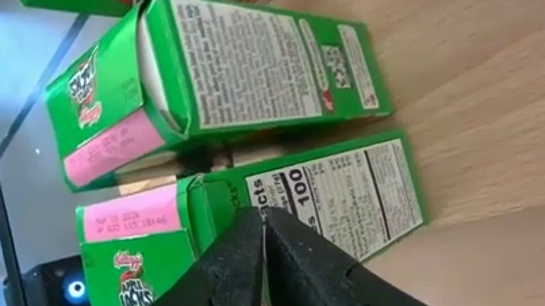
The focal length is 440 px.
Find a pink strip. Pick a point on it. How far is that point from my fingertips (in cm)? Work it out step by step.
Where the fingertips would meet: at (263, 225), depth ≈ 11.0 cm
Pink strip: at (130, 138), depth ≈ 12.1 cm
Ahead = object depth − fingertip depth = 12.1 − 11.0 = 1.1 cm
Right of the fingertips ≈ -3.6 cm
Down from the fingertips ≈ -2.2 cm
Distance = √(ahead² + right² + down²) = √(1.1² + (-3.6)² + (-2.2)²) = 4.4 cm
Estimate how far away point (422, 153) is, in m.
0.187
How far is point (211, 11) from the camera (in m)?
0.123
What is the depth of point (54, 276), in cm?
149.5
